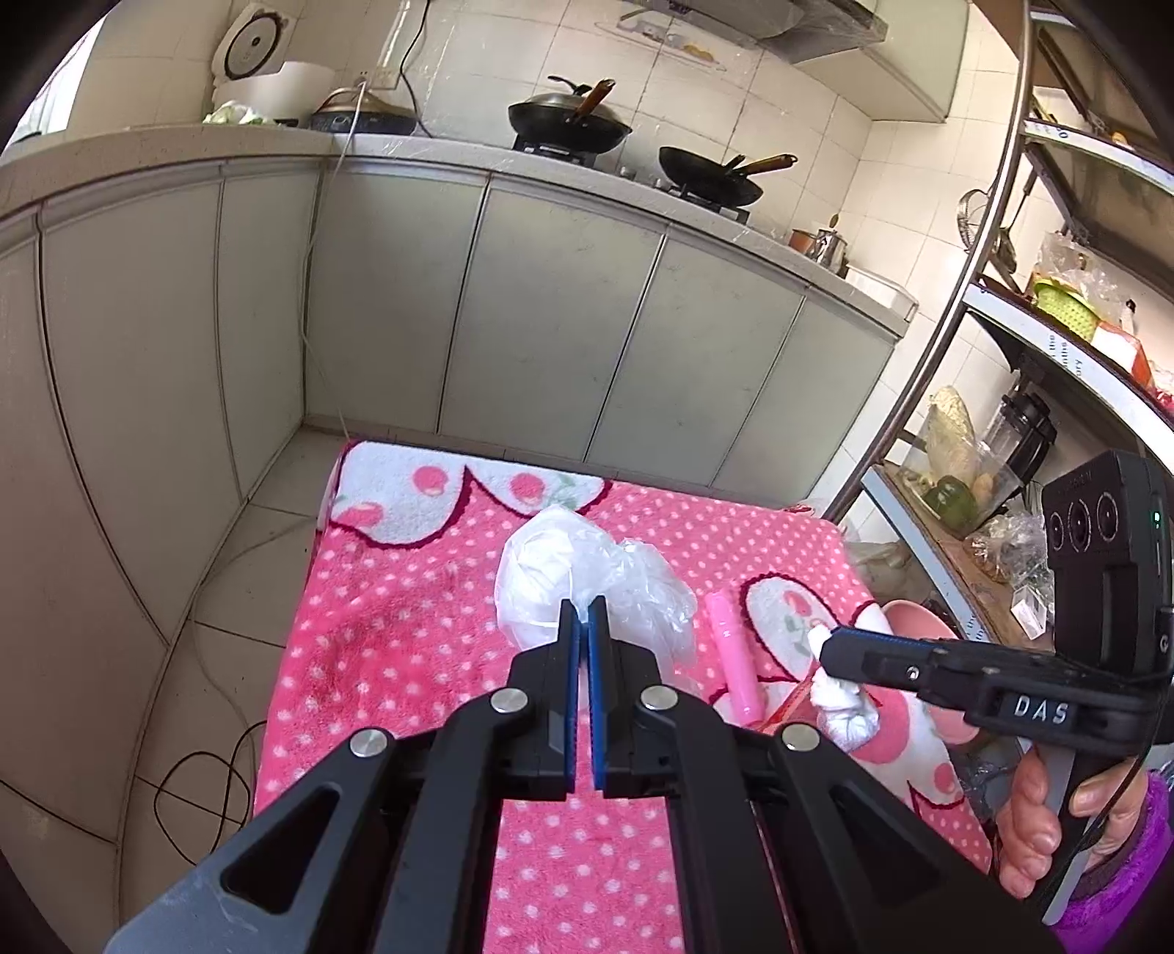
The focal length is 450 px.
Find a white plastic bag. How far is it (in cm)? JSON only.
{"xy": [556, 558], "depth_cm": 13.1}
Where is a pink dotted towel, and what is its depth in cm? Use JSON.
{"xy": [393, 641], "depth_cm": 24.2}
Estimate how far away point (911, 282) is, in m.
0.970
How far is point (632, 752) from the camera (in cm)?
7.0
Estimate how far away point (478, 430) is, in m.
1.134
